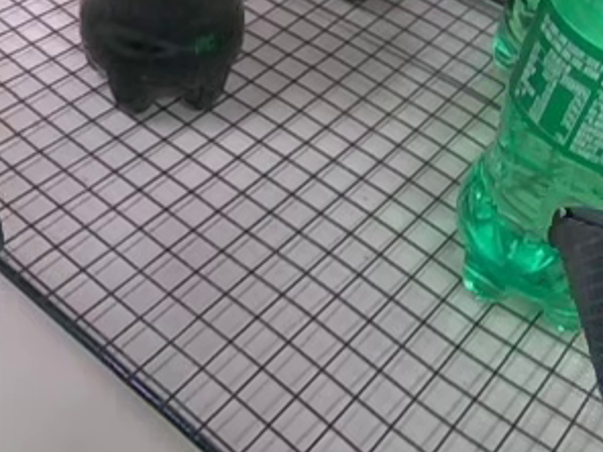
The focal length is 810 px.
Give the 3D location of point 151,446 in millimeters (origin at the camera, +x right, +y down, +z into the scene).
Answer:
(-41, 60, 219)

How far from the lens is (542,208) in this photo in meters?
0.23

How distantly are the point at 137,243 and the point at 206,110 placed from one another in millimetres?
71

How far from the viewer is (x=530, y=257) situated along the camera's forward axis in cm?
24.7

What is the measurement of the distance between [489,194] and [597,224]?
6.08 inches

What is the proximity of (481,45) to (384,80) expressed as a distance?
2.17 inches

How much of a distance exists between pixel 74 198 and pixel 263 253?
2.65 inches

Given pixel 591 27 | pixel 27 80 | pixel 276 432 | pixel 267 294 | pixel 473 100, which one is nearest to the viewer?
pixel 591 27

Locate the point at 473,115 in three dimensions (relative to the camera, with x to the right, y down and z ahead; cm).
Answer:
(6.9, -4.5, 33.5)

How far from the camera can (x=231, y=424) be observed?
22.8cm

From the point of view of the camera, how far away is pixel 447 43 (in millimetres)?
365

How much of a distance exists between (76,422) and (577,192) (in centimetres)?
14.8

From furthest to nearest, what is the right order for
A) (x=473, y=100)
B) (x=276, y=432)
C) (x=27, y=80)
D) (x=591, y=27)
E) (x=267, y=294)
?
(x=473, y=100) → (x=27, y=80) → (x=267, y=294) → (x=276, y=432) → (x=591, y=27)

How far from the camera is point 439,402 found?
24.6 cm

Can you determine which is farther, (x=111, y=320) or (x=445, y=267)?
(x=445, y=267)

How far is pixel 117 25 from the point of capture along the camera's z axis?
26.9cm

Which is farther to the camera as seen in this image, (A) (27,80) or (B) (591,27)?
(A) (27,80)

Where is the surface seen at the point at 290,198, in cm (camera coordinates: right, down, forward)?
(-0.4, -1.0, 28.8)

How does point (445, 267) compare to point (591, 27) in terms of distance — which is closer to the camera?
point (591, 27)

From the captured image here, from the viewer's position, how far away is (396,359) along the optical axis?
253 mm

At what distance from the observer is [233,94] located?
1.048 ft

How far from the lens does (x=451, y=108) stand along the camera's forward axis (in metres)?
0.34
